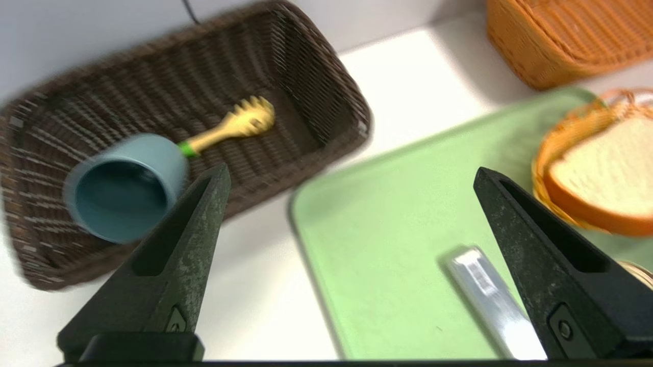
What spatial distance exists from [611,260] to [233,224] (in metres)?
0.323

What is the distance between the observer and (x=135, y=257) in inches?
3.07

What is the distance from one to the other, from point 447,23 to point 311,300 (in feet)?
1.354

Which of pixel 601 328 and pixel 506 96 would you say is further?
pixel 506 96

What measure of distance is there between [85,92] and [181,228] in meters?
0.313

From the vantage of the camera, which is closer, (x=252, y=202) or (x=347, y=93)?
(x=252, y=202)

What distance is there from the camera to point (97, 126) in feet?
1.126

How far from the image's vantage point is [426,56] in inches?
17.22

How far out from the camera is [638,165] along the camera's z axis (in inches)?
11.42

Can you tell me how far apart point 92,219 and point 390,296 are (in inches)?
10.89

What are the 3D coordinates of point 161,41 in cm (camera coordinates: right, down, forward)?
(-15.9, -13.9, 31.6)

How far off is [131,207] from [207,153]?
96mm

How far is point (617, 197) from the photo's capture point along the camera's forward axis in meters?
0.273

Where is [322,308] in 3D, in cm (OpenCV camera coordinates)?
(-0.4, 11.8, 31.4)

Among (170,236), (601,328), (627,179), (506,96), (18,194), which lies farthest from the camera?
(506,96)

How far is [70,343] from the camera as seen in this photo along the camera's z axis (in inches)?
2.38

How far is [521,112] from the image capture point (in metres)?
0.390

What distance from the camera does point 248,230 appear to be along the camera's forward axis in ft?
1.145

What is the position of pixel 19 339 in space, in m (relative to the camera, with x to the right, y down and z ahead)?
(-0.295, 0.148, 0.314)

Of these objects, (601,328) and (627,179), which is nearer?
(601,328)

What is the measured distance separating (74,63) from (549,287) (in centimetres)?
40.1

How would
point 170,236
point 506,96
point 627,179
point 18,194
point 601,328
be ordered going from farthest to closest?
point 506,96, point 627,179, point 18,194, point 170,236, point 601,328

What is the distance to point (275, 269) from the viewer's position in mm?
331
